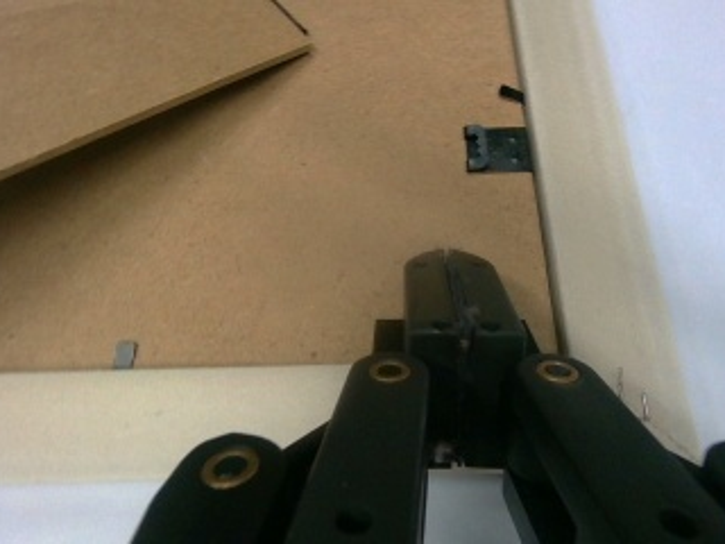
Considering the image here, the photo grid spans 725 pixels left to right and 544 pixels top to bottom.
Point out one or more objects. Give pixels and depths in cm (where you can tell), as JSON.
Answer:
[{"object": "fold-out stand", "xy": [87, 78]}, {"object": "brown backing board", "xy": [257, 227], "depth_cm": 14.3}, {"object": "black hanger clip", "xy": [497, 148]}]

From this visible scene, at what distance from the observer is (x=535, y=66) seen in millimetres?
157

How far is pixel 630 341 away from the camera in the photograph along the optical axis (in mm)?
121

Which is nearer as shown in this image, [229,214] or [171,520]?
[171,520]

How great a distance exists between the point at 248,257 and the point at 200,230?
0.02 m

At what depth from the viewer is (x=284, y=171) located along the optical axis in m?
0.15

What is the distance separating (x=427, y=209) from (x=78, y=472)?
104 mm

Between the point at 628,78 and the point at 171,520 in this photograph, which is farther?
the point at 628,78

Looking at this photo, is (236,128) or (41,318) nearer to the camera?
(41,318)

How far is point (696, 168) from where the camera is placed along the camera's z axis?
137mm

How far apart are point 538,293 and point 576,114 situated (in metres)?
0.07

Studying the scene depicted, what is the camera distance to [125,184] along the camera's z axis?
0.506ft

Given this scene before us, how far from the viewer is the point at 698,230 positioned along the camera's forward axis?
0.425ft

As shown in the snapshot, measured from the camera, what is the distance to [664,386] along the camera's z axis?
116 mm

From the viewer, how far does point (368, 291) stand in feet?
0.41

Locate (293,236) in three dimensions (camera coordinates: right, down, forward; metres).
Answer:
(-0.019, -0.010, 0.140)

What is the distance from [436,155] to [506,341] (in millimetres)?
84

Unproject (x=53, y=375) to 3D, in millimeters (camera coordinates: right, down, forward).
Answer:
(-74, 25, 123)
